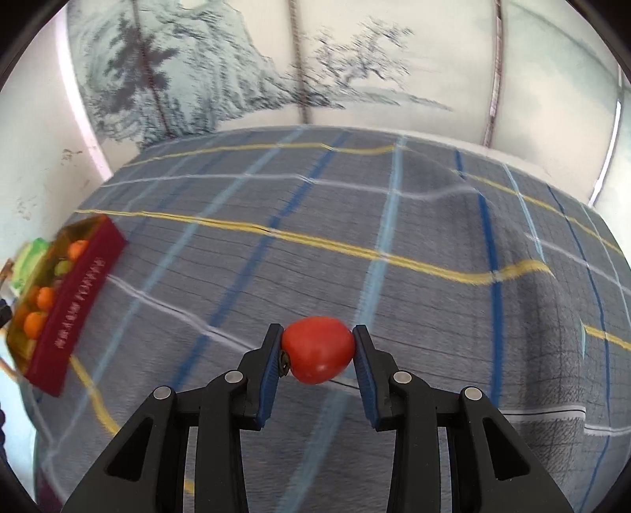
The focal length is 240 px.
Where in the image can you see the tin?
[75, 304]

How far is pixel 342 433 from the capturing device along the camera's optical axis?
114 millimetres

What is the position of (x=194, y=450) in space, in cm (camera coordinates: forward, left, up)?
(9.5, 6.9, -10.4)

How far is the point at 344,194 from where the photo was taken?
0.865 ft

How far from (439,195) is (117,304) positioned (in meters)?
0.365

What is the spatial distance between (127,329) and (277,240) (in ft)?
0.548

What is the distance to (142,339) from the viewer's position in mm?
160

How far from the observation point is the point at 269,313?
0.172 meters

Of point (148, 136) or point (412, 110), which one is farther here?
point (148, 136)

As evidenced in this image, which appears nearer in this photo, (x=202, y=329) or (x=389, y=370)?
(x=389, y=370)

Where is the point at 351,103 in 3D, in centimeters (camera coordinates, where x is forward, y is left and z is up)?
(50.6, -8.9, 41.2)

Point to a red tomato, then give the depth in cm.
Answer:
(318, 349), 9.6 cm

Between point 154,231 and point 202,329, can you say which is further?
point 154,231

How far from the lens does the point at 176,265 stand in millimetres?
214

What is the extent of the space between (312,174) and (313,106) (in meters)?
0.389

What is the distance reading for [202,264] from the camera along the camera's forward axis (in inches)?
8.31

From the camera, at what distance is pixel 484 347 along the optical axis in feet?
0.443

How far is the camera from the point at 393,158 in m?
0.306

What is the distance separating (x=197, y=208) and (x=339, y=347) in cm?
26.4
